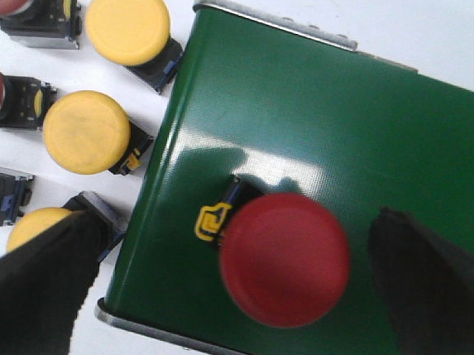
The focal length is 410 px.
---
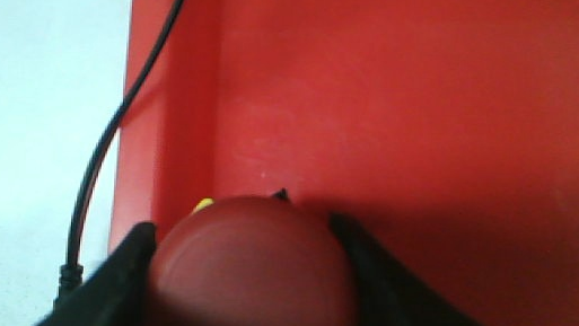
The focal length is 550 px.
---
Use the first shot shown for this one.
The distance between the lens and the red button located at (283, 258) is 139 millimeters.
